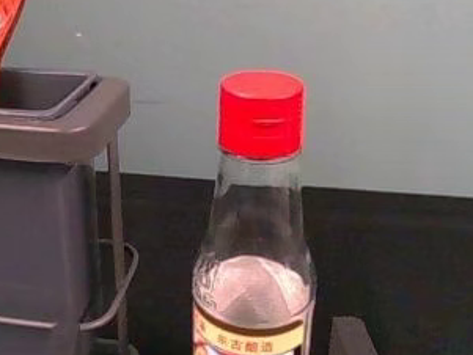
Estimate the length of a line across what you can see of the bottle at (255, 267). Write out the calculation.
Actual size ≈ 4.3 cm
Edges: (195, 267), (313, 267)
Apparent size = 313 − 195 = 118 px
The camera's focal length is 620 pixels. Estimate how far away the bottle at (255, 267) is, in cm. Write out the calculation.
Depth = focal length × actual size / apparent size = 620 × 4.3 / 118 = 22.6 cm
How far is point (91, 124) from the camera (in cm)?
20.3
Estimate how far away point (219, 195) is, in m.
0.221
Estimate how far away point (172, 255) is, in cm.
41.4
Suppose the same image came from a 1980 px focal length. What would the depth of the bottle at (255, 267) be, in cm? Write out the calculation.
Depth = focal length × actual size / apparent size = 1980 × 4.3 / 118 = 72.2 cm
